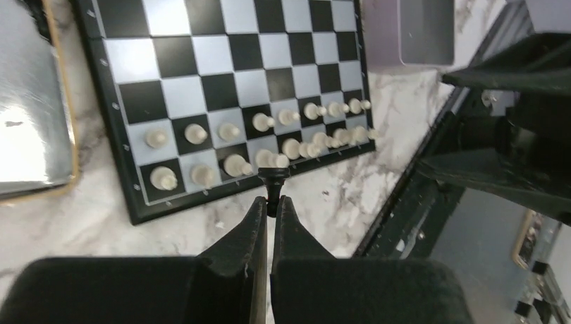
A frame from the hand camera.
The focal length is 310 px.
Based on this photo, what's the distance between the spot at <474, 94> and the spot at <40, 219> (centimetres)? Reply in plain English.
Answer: Straight-line distance, the spot at <474, 94> to the spot at <40, 219>: 59.8 centimetres.
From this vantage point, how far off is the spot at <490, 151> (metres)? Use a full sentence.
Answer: The camera is separated from the spot at <490, 151> by 0.211 metres.
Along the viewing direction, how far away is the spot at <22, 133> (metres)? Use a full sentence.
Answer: The camera is separated from the spot at <22, 133> by 0.212 metres.
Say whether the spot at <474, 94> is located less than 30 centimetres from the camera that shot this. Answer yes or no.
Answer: no
